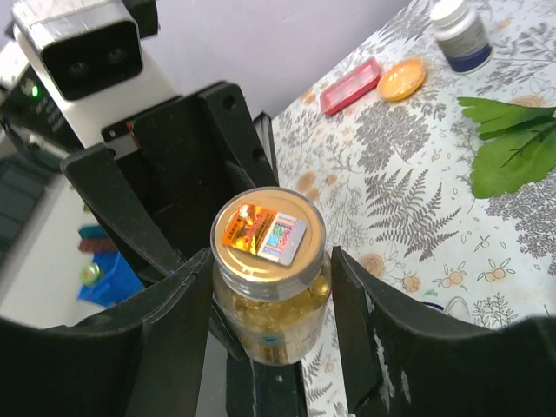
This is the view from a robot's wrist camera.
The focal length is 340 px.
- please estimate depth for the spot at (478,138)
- 382 millimeters
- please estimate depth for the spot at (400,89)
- 495 millimeters
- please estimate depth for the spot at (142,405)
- 72 millimeters
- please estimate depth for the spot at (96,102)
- 175 millimeters
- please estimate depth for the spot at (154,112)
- 178 millimeters
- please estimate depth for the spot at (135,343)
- 66 millimeters
